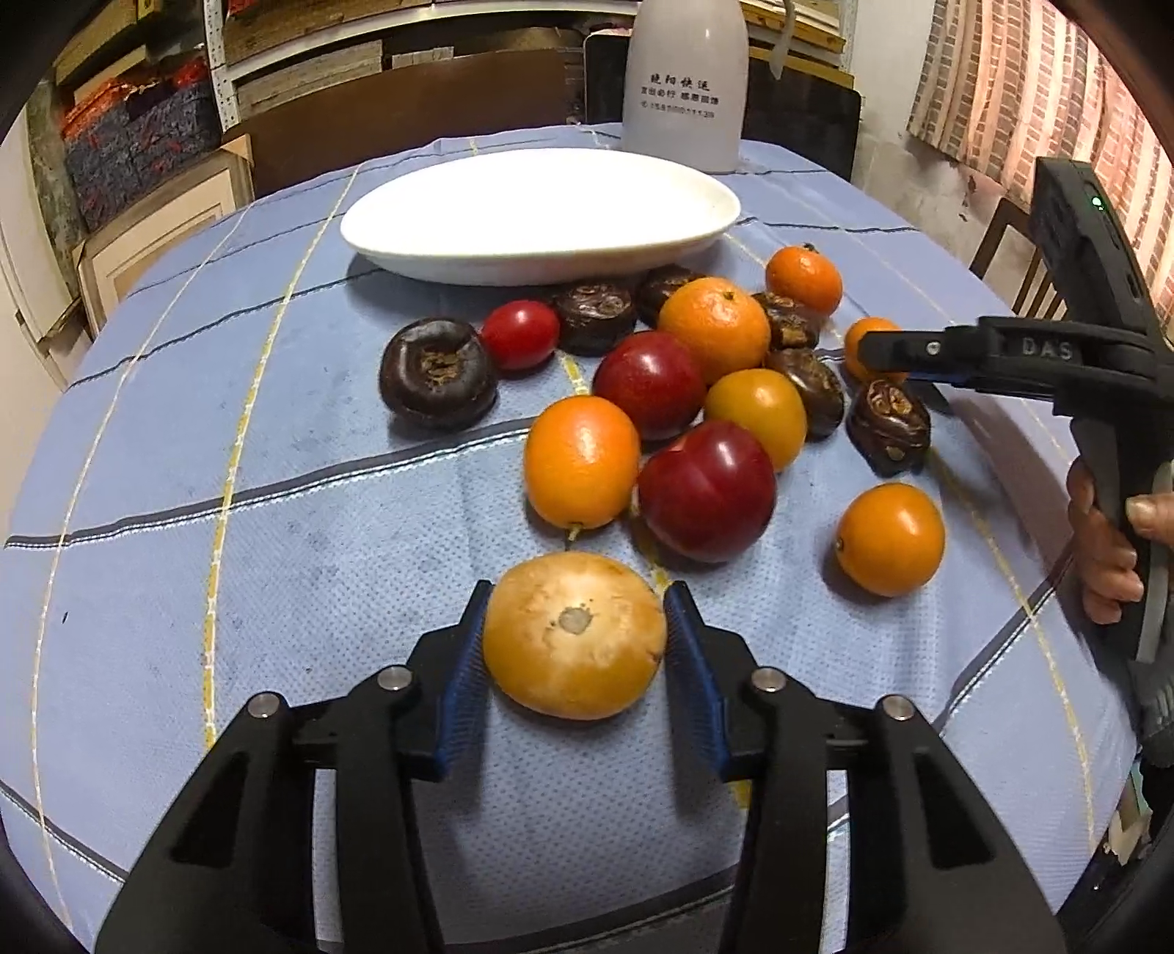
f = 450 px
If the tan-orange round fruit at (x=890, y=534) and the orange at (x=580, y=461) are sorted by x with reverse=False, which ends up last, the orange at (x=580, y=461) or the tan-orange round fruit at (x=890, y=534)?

the tan-orange round fruit

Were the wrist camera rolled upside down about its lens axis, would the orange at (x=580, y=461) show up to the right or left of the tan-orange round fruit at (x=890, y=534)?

right

